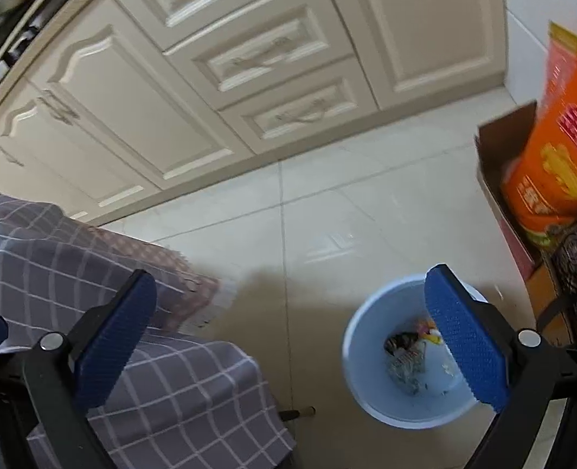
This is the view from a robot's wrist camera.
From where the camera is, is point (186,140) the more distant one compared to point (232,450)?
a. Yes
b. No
a
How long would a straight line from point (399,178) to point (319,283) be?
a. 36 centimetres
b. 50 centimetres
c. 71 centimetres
a
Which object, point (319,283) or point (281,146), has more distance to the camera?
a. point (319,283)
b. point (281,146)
b
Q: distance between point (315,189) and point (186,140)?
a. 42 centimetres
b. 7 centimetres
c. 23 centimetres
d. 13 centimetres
a
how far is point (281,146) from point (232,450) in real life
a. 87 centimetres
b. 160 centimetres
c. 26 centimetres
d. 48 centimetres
a
